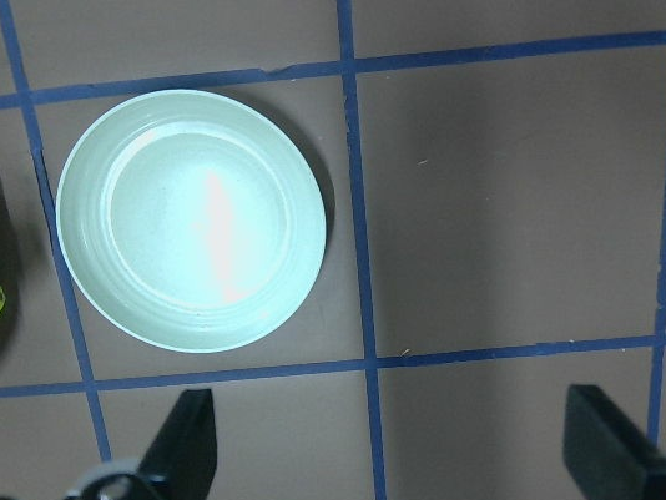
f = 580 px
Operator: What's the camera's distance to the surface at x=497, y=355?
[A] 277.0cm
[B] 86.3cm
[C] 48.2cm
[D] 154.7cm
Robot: C
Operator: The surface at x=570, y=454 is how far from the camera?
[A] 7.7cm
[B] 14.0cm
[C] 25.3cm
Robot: B
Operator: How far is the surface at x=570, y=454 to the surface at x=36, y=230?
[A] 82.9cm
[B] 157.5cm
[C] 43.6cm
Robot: C
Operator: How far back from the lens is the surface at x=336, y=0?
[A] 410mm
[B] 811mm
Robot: A
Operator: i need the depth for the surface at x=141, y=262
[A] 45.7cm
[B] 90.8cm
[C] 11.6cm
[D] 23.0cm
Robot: A
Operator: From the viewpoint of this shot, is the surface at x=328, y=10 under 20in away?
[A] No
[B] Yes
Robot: B
